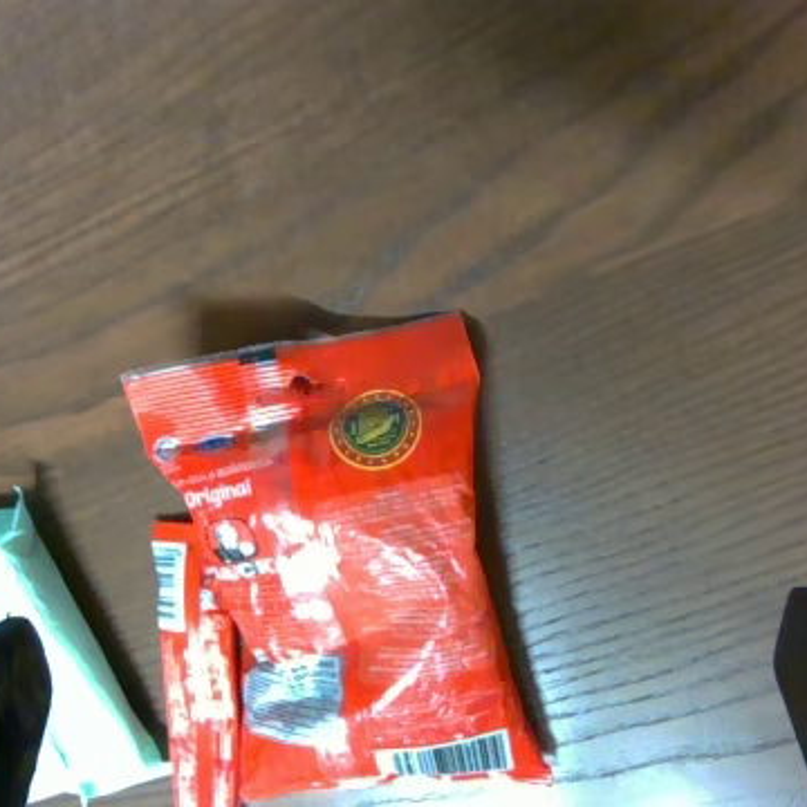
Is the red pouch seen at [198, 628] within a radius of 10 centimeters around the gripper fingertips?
No
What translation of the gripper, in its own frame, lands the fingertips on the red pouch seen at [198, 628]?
7.3 centimeters to the left, then 11.8 centimeters down, then 13.8 centimeters forward
